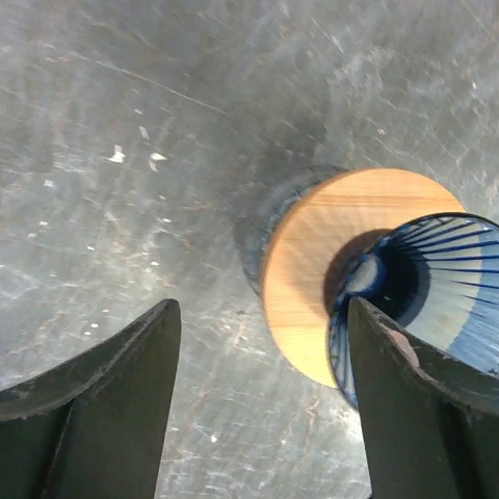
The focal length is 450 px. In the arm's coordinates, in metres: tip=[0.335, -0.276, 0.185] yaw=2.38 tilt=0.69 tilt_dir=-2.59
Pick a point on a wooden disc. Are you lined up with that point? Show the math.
Wooden disc: at (366, 202)
Spot straight below the gripper: (215, 225)
Offset right in the image: about 0.065 m
Offset up in the image: about 0.026 m
Image right, in the arm's axes = (cos(yaw), sin(yaw)) = (cos(2.38), sin(2.38)) = (-0.724, 0.690)
Image up, in the arm's axes = (-sin(yaw), cos(yaw)) = (-0.690, -0.724)
Move = offset right * image right + offset up * image up = 0.065 * (-0.724, 0.690) + 0.026 * (-0.690, -0.724) = (-0.065, 0.026) m
Goal = tip + move = (0.335, -0.276) + (-0.065, 0.026) = (0.270, -0.250) m
Length of the move = sqrt((-0.065)^2 + 0.026^2) = 0.070 m
Lined up (within 0.02 m)? 0.070 >= 0.02, so no
